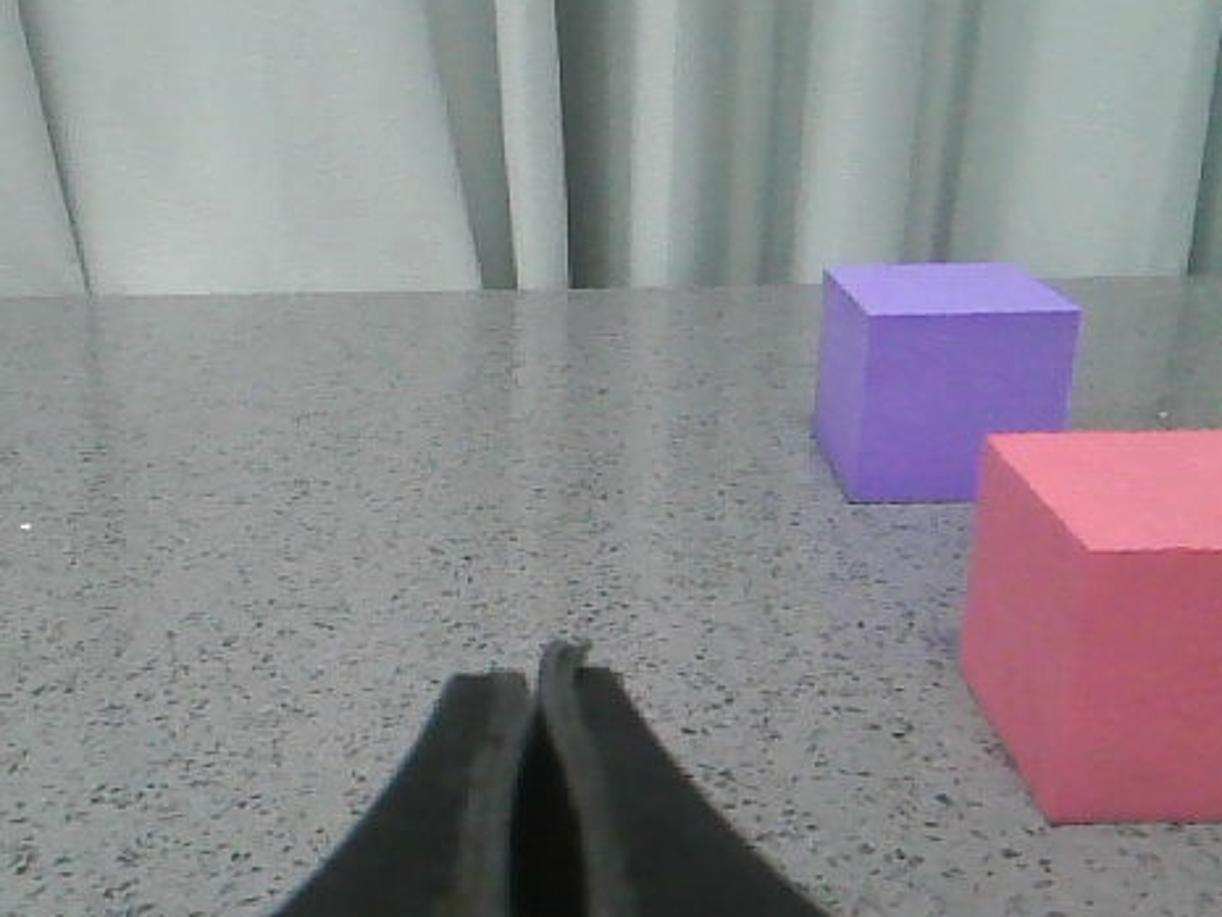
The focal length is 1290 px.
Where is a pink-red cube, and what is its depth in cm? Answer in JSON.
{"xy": [1170, 624], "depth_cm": 23.4}
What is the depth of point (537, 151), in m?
0.634
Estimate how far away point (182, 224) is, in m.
0.645
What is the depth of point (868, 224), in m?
0.646
